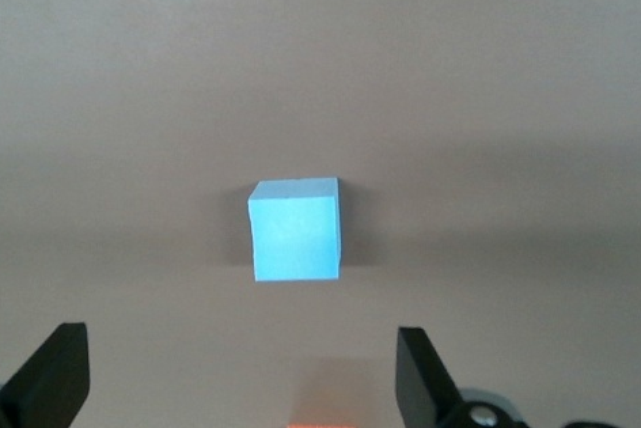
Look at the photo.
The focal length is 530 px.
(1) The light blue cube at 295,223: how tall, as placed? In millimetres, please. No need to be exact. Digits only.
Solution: 62
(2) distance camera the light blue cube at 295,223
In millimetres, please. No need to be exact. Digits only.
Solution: 362
